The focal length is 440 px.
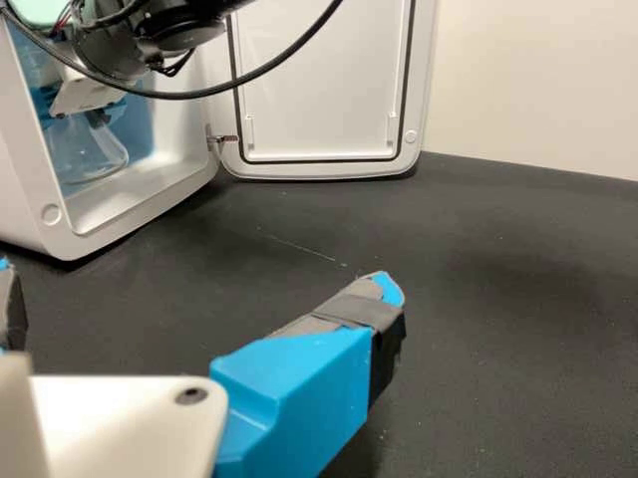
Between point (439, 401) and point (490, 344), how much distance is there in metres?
0.070

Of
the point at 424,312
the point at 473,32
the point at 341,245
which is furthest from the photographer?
the point at 473,32

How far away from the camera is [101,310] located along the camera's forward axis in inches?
13.82

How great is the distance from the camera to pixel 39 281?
1.259 feet

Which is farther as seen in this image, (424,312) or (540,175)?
(540,175)

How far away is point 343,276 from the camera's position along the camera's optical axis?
0.392 meters

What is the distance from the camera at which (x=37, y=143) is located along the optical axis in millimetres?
352

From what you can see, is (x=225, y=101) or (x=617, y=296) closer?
(x=617, y=296)

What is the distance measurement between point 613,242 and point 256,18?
16.94 inches

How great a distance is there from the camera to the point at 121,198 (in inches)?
18.45

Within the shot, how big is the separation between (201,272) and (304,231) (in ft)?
0.386

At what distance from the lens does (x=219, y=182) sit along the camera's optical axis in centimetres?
57.5

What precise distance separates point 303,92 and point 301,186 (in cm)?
11.3

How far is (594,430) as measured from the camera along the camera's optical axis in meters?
0.259

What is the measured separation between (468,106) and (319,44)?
243 mm

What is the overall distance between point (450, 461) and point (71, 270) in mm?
341

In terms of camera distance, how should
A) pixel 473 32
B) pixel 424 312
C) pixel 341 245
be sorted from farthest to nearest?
pixel 473 32 > pixel 341 245 > pixel 424 312

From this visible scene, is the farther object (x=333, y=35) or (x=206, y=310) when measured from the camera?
(x=333, y=35)

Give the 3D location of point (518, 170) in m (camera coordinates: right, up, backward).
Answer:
(0.272, 0.094, -0.606)

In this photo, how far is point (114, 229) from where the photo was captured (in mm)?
435

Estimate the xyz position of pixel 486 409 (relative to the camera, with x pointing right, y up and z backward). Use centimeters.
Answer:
(10.2, -10.2, -27.0)

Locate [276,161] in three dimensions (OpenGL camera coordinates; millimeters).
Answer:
(-51, 100, -560)

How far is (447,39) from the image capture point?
1.886 feet
